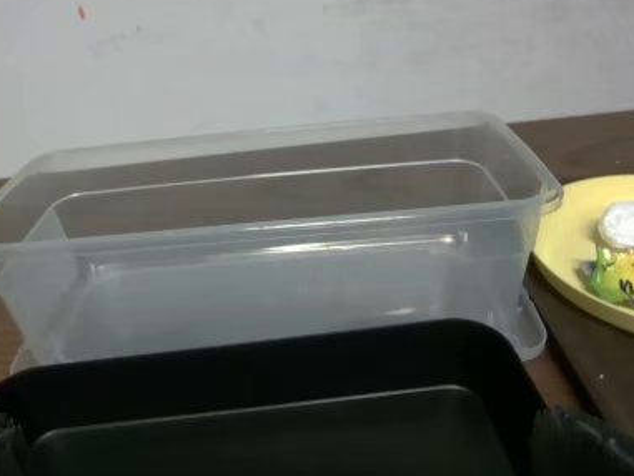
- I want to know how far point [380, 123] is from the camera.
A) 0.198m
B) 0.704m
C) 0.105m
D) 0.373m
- D
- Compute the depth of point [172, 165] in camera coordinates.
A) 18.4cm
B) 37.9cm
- B
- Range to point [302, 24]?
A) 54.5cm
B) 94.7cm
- A
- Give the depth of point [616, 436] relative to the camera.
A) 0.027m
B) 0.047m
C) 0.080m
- C
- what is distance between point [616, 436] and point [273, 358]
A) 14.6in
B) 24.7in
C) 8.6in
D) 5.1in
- C
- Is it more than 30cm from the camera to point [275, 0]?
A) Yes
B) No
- A
